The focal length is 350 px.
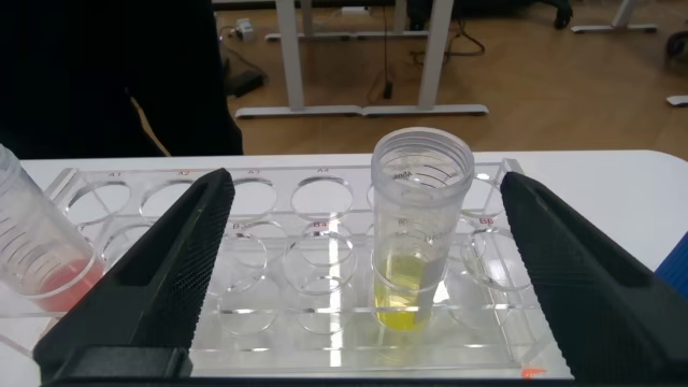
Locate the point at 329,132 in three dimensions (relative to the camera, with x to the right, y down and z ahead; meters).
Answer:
(-0.051, -0.283, 1.541)

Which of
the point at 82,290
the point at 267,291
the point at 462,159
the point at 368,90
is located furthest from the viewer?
the point at 368,90

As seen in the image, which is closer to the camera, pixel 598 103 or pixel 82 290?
pixel 82 290

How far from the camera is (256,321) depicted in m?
0.192

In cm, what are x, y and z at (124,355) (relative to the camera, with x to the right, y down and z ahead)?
(-4.6, 3.4, 7.4)

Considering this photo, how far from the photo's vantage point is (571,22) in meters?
2.408

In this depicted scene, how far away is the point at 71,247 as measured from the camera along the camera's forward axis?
0.443 feet

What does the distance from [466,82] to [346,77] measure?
63.6 cm

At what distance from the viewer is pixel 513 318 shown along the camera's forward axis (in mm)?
192

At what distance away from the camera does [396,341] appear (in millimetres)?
187

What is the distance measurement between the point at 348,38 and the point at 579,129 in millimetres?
1463

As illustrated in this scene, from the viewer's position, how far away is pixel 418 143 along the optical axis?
0.111 metres

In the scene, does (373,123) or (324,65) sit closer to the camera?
(373,123)

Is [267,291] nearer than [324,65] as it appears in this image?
Yes

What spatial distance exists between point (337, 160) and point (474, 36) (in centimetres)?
238.7

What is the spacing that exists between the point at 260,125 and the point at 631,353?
161.5 cm

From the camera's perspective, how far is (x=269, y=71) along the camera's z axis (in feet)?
6.471

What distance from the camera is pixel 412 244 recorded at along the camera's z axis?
0.115m

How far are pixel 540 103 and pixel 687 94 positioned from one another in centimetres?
75.9

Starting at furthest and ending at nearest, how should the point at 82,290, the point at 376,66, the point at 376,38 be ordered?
the point at 376,38
the point at 376,66
the point at 82,290

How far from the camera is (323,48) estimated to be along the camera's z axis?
2171 millimetres

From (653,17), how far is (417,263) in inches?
134.25

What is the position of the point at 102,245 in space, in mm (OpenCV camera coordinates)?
(-108, 22, 156)
